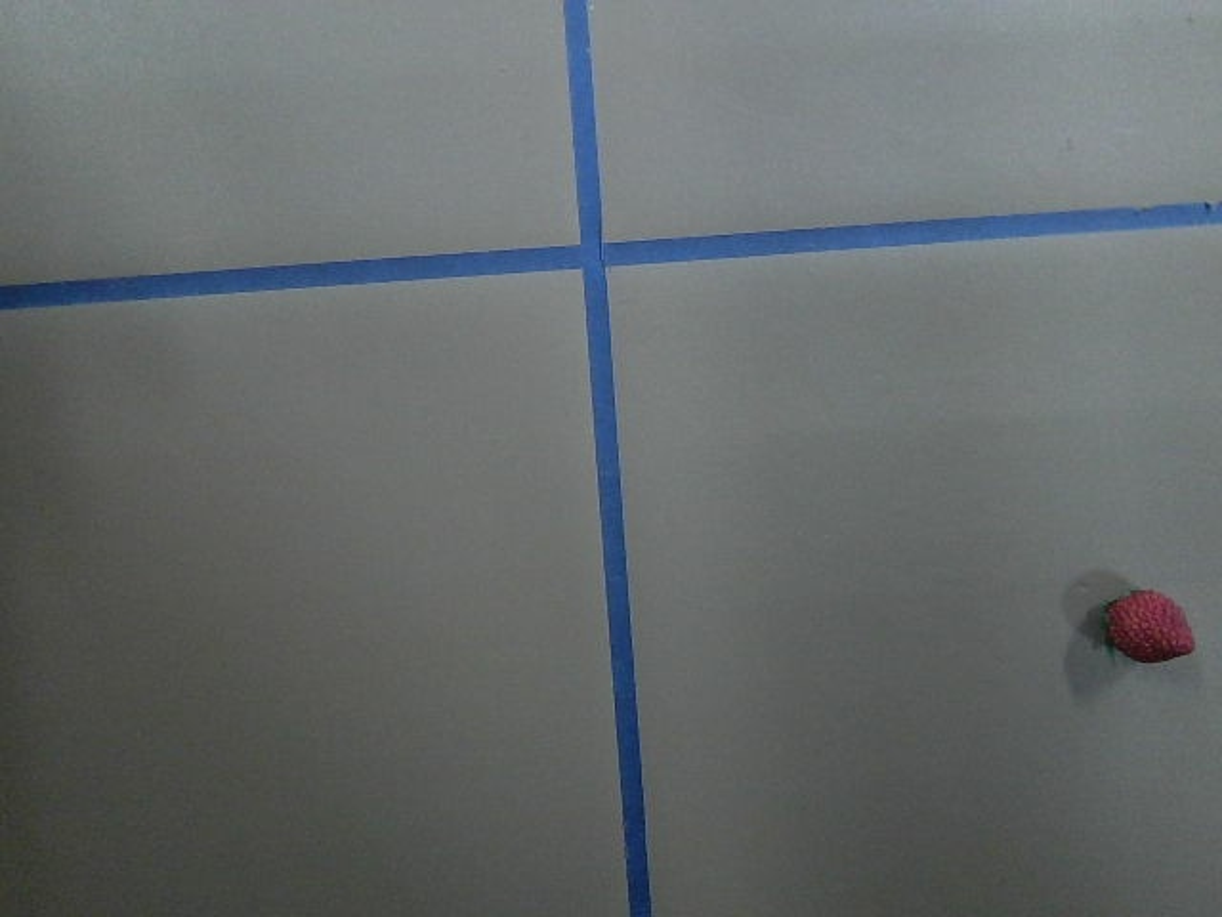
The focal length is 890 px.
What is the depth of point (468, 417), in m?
0.39
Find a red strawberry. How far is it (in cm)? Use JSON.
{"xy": [1148, 625], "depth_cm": 36.9}
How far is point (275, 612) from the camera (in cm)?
39.1
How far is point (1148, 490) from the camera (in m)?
0.39
